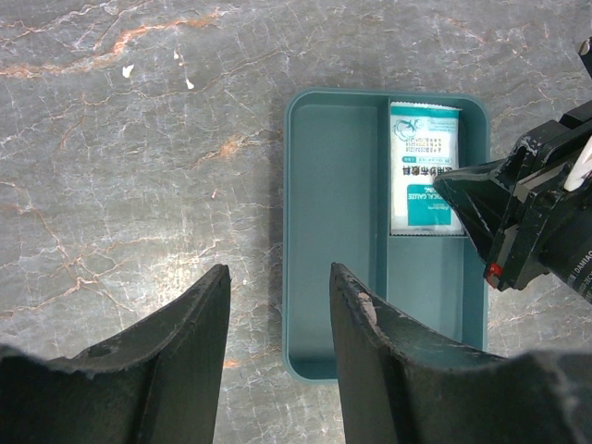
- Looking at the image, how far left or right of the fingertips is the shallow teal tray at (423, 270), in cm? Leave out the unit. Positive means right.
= 11.6
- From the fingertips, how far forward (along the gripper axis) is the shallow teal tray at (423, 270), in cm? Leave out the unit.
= 9.6
